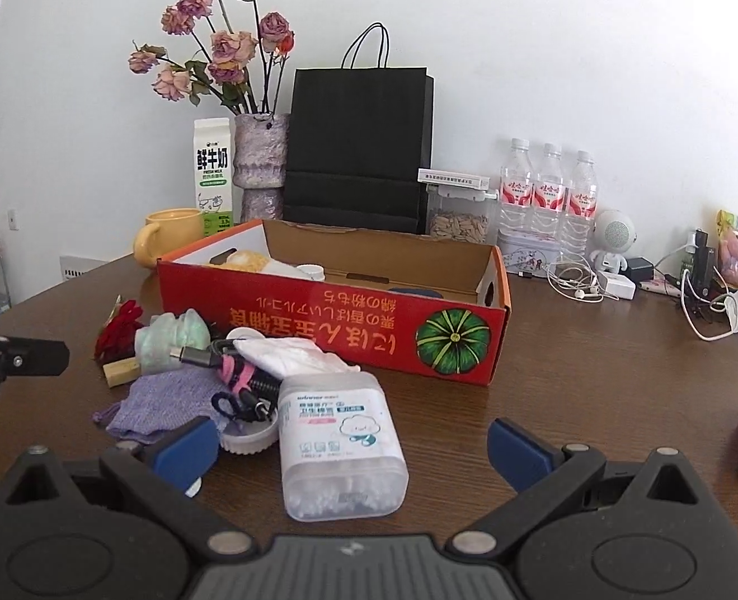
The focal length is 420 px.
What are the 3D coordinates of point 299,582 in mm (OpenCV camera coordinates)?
(-9, 37, 45)

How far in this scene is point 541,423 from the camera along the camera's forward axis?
0.954ft

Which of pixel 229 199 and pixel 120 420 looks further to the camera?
pixel 229 199

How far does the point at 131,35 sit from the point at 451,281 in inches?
42.58

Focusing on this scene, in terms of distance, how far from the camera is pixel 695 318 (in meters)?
0.541

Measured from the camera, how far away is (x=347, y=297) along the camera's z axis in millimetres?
333

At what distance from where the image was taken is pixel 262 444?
23.0 cm

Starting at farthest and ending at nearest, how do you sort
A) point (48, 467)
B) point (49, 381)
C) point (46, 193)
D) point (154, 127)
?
1. point (46, 193)
2. point (154, 127)
3. point (49, 381)
4. point (48, 467)

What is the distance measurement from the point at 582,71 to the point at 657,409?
63.7 cm

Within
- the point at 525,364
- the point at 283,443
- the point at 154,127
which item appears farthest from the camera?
the point at 154,127

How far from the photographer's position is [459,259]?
0.527 m

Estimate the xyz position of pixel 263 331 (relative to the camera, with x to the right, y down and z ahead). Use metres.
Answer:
(-0.095, 0.028, 0.367)

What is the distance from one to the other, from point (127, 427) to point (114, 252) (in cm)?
108.5

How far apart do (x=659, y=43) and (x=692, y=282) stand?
478 millimetres

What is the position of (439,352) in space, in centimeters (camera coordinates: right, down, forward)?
(5.7, 4.2, 33.3)

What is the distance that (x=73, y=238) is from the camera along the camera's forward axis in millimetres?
1128

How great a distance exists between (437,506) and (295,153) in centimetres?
66.9

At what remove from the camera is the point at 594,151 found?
2.210 ft

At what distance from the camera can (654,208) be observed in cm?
66.7

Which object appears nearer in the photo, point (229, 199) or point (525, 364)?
point (525, 364)

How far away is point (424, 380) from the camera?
13.35 inches

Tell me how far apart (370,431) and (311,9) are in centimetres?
86.2

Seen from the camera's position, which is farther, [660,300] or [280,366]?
[660,300]
